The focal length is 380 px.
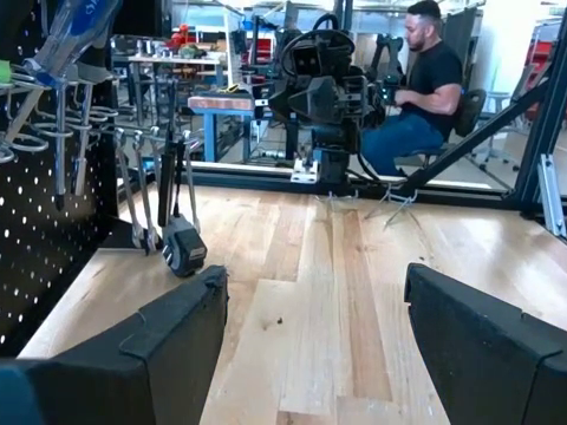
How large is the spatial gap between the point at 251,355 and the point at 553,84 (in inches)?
25.99

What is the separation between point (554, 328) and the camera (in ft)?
0.222

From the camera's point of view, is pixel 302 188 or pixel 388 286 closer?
pixel 388 286

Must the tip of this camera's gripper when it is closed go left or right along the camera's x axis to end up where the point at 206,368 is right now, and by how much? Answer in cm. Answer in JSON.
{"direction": "left", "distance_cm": 2.8}

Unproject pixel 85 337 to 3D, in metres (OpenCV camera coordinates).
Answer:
(-0.177, 0.111, 0.340)

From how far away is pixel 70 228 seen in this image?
1.241 ft

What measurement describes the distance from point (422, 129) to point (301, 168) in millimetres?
1780

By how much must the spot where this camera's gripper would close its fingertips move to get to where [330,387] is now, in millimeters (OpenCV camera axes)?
(26, 119, 190)

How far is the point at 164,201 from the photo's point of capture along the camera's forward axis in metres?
0.453

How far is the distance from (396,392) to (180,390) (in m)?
0.275

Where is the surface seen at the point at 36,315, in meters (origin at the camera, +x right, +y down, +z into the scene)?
(-0.205, 0.085, 0.315)

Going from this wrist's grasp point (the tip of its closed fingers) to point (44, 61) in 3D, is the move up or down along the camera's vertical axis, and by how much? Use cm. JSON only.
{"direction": "up", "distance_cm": 10.7}

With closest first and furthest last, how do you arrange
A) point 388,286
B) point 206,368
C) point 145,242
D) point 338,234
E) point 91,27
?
1. point 206,368
2. point 91,27
3. point 388,286
4. point 145,242
5. point 338,234

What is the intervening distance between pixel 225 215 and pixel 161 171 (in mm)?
194

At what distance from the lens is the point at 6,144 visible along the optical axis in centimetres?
22.5

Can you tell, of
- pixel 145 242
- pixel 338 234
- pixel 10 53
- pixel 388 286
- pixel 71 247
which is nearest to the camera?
pixel 10 53

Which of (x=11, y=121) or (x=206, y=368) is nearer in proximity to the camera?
(x=206, y=368)

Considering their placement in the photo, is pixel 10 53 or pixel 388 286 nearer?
pixel 10 53

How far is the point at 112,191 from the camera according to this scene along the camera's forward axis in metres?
0.486

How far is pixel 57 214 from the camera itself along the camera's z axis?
1.143ft

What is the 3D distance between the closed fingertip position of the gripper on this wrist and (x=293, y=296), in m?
0.313

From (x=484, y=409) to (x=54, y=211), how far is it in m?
0.367

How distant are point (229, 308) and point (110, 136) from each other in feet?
0.826

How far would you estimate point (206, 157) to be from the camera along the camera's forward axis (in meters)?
2.055

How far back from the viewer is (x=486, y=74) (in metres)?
4.327

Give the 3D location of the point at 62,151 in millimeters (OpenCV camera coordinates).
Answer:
(-165, -45, 286)

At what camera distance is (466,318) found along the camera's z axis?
76 millimetres
